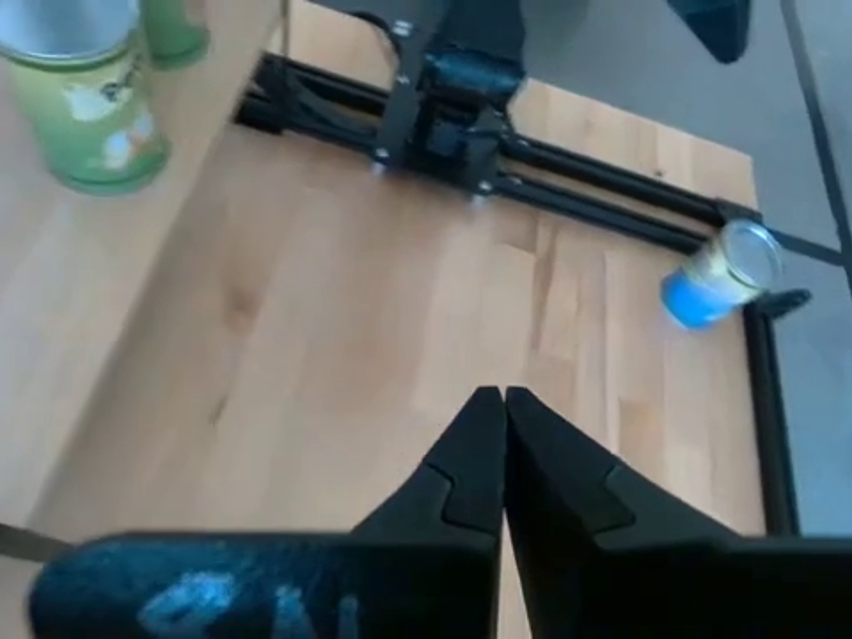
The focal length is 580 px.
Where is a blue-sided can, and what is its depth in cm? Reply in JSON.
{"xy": [726, 276], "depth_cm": 51.8}
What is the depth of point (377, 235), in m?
0.541
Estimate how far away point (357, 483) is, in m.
0.439
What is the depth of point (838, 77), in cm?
258.4
